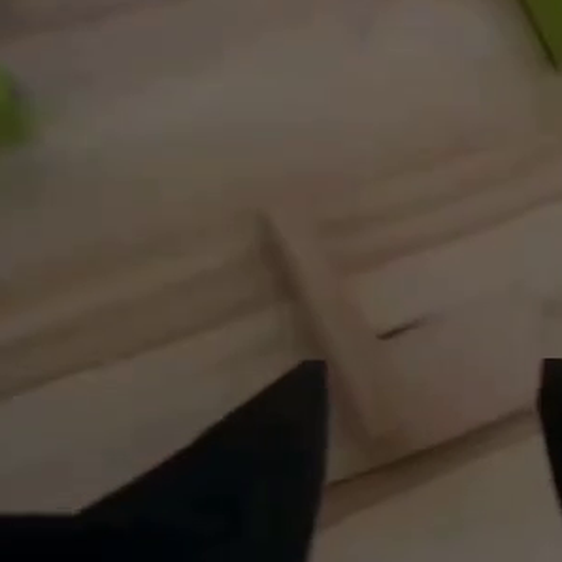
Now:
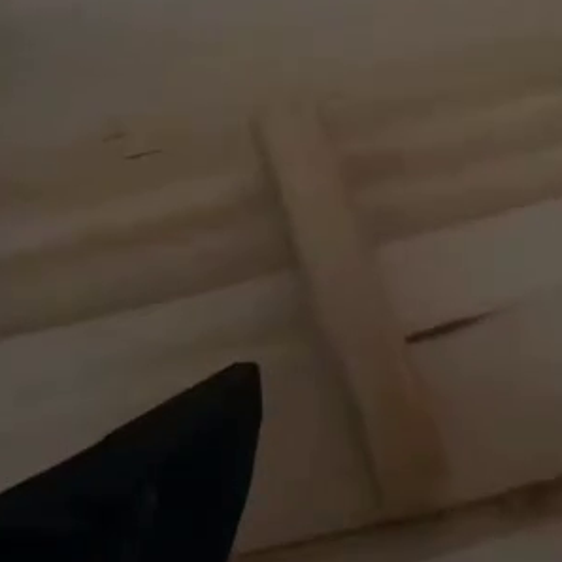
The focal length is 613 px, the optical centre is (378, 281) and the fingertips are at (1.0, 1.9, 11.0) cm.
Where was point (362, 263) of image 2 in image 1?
[340, 292]
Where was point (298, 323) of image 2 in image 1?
[300, 336]
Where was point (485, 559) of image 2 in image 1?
[438, 489]
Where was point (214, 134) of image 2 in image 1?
[224, 217]
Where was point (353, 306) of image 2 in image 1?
[337, 320]
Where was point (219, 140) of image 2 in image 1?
[228, 220]
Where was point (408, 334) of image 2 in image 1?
[378, 335]
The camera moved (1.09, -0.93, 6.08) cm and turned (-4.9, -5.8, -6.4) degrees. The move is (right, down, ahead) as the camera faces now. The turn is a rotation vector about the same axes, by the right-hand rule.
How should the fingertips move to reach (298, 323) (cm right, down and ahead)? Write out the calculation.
Same point in image 1: (300, 336)
Lens distortion: small
With the camera's turn undone = (300, 336) rotated by (4.9, 5.8, 6.4) degrees = (360, 278)
Disparity in x = 360 - 298 = 62 px
Pixels from centre = 360 - 378 = -18 px
Depth = (focal length * move right - pixels from centre * move ahead) / disparity = (613 * 1.09 - (-18) * 6.08) / 62 = (668.17 - (-109.44)) / 62 = 777.61 / 62 = 12.5 cm
Right of the camera = (x - centre x) * depth / focal length = (298 - 378) * 12.5 / 613 = -1.6 cm
Down from the camera = (y - centre y) * depth / focal length = (323 - 281) * 12.5 / 613 = 0.9 cm
Offset = (right, down, depth) - fingertips = (-1.6, 0.9, 12.5) - (1.0, 1.9, 11.0) = (-2.6, -1.0, 1.5) cm
Between the fingers? no
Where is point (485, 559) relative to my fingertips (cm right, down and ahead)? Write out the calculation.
Same point in image 1: (438, 489)
Lens distortion: small
With the camera's turn undone = (438, 489) rotated by (4.9, 5.8, 6.4) degrees = (478, 443)
Disparity in y = 443 - 559 = -116 px
Pixels from centre = 443 - 281 = 162 px
Depth = (focal length * move down - pixels from centre * move ahead) / disparity = (613 * (-0.93) - 162 * 6.08) / (-116) = (-570.09 - 984.96) / (-116) = -1555.05 / (-116) = 13.4 cm
Right of the camera = (x - centre x) * depth / focal length = (485 - 378) * 13.4 / 613 = 2.3 cm
Down from the camera = (y - centre y) * depth / focal length = (559 - 281) * 13.4 / 613 = 6.1 cm
Offset = (right, down, depth) - fingertips = (2.3, 6.1, 13.4) - (1.0, 1.9, 11.0) = (1.3, 4.2, 2.4) cm
Between the fingers? no
